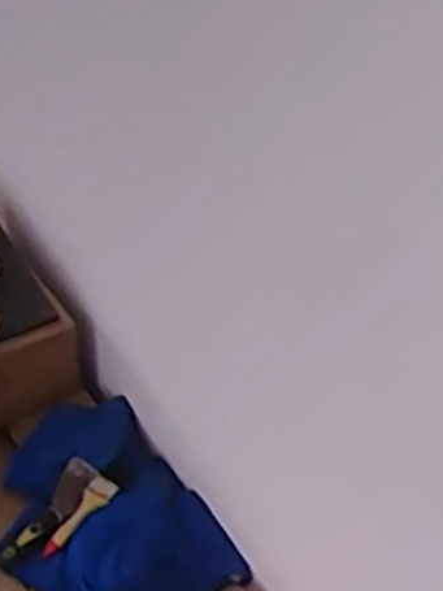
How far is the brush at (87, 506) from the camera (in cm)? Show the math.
Opposite edges: (108, 479), (46, 557)
True span across the view ≈ 15.3 cm
Apparent span = sqrt((108 - 46)^2 + (557 - 479)^2) = 100 px
Focal length ≈ 940 px
Distance from the camera = focal length * true span / apparent span = 940 * 15.3 / 100 = 143.8 cm
